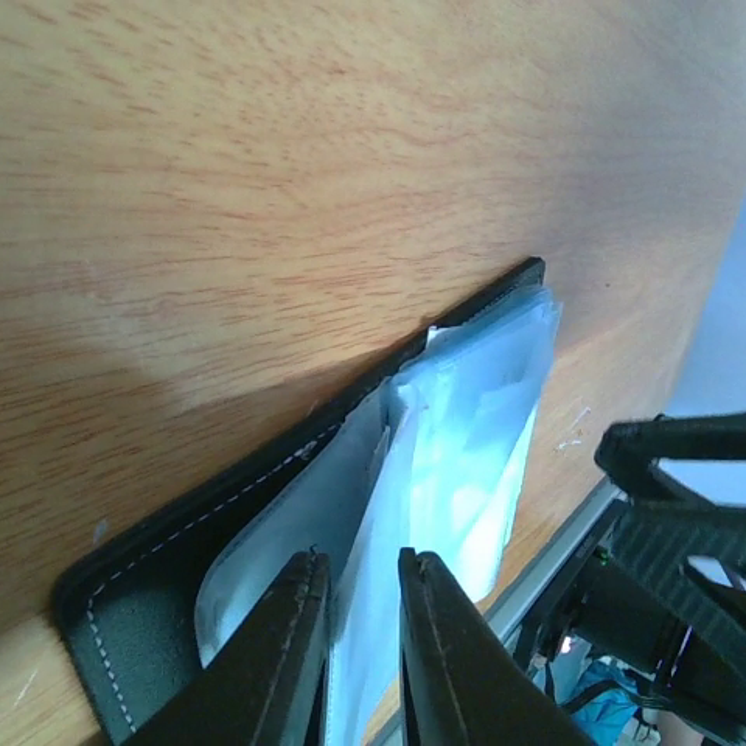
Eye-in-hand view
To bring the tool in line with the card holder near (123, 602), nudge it left.
